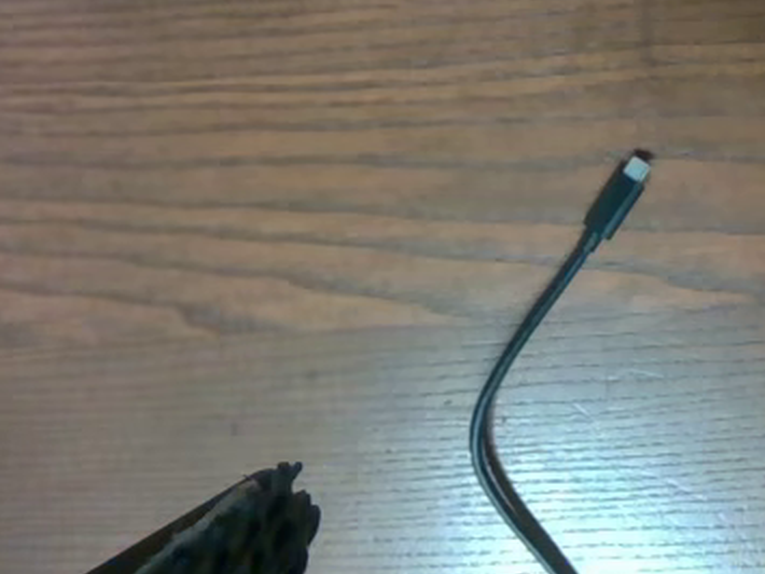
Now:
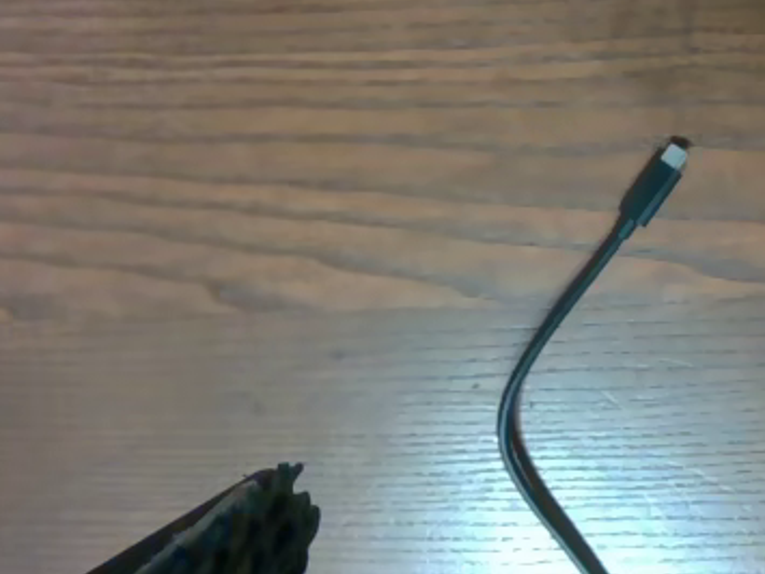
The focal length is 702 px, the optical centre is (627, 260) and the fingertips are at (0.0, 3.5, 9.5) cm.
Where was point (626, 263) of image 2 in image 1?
[593, 276]
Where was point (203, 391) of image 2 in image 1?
[180, 414]
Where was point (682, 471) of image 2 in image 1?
[655, 481]
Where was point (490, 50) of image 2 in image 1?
[451, 68]
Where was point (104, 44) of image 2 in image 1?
[71, 73]
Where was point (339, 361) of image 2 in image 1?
[312, 381]
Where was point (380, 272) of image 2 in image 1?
[350, 292]
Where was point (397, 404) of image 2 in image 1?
[371, 422]
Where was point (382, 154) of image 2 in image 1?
[348, 174]
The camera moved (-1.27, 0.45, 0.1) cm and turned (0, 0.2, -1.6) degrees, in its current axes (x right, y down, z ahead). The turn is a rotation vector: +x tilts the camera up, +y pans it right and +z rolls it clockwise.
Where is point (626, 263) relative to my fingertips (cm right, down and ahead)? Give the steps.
Match in image 1: (593, 276)
Lens distortion: small
With the camera's turn undone = (593, 276) rotated by (0, -0.2, 1.6) degrees = (590, 275)
Parallax in x = 590 - 626 = -36 px
Pixels from centre = 590 - 627 = -37 px
Depth = (focal length · move right - pixels from centre · move ahead) / parallax = (702 · (-1.27) - (-37) · 0.1) / (-36) = (-891.54 - (-3.7)) / (-36) = -887.84 / (-36) = 24.7 cm
Right of the camera = (x - centre x) · depth / focal length = (626 - 627) · 24.7 / 702 = 0.0 cm
Down from the camera = (y - centre y) · depth / focal length = (263 - 260) · 24.7 / 702 = 0.1 cm
From the fingertips = (right, down, depth) - fingertips = (0.0, 0.1, 24.7) - (0.0, 3.5, 9.5) = (0.0, -3.4, 15.2) cm
Is that point where the fingertips would close? no
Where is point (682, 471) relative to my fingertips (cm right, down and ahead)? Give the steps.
Match in image 1: (655, 481)
Lens distortion: small
With the camera's turn undone = (655, 481) rotated by (0, -0.2, 1.6) degrees = (646, 482)
Parallax in x = 646 - 682 = -36 px
Pixels from centre = 646 - 627 = 19 px
Depth = (focal length · move right - pixels from centre · move ahead) / parallax = (702 · (-1.27) - 19 · 0.1) / (-36) = (-891.54 - 1.9) / (-36) = -893.44 / (-36) = 24.8 cm
Right of the camera = (x - centre x) · depth / focal length = (682 - 627) · 24.8 / 702 = 1.9 cm
Down from the camera = (y - centre y) · depth / focal length = (471 - 260) · 24.8 / 702 = 7.5 cm
From the fingertips = (right, down, depth) - fingertips = (1.9, 7.5, 24.8) - (0.0, 3.5, 9.5) = (1.9, 4.0, 15.3) cm
Is that point where the fingertips would close? no
